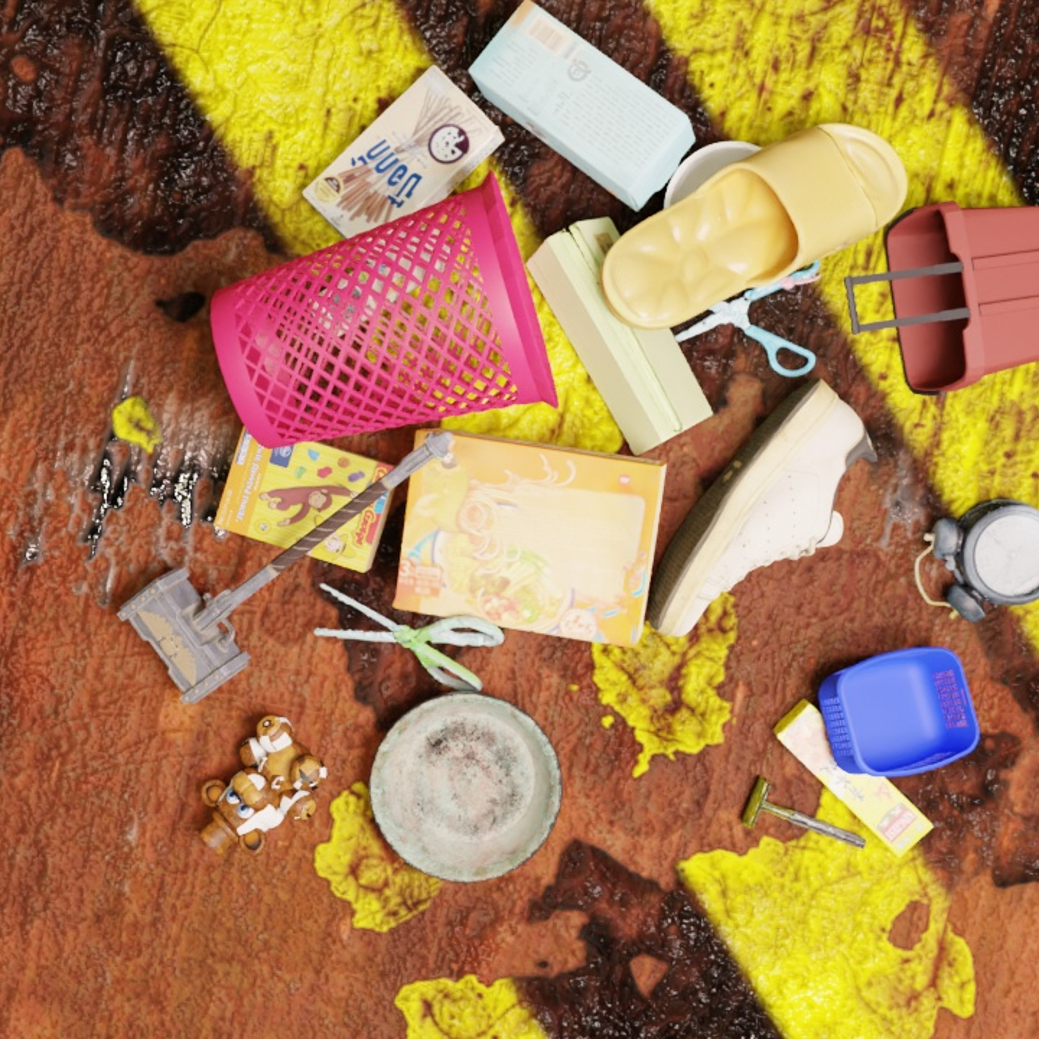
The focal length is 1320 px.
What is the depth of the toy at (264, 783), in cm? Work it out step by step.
Edges: (300, 744), (210, 847)
Real size across the view ~ 11.2 cm
Size in the image = sqrt((300 - 210)**2 + (847 - 744)**2) = 137 px
Depth = focal length * real size / size in the image = 1320 * 11.2 / 137 = 107.9 cm
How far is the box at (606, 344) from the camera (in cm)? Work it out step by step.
Edges: (562, 231), (673, 437)
Real size across the view ~ 18.8 cm
Size in the image = sqrt((673 - 562)**2 + (437 - 231)**2) = 234 px
Depth = focal length * real size / size in the image = 1320 * 18.8 / 234 = 106.1 cm
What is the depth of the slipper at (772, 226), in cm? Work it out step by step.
Edges: (602, 290), (898, 155)
Real size across the view ~ 24.8 cm
Size in the image = sqrt((898 - 602)**2 + (290 - 155)**2) = 325 px
Depth = focal length * real size / size in the image = 1320 * 24.8 / 325 = 100.7 cm
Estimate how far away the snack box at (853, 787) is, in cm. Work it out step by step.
Edges: (787, 713), (916, 843)
Real size across the view ~ 15.3 cm
Size in the image = sqrt((916 - 787)**2 + (843 - 713)**2) = 183 px
Depth = focal length * real size / size in the image = 1320 * 15.3 / 183 = 110.4 cm
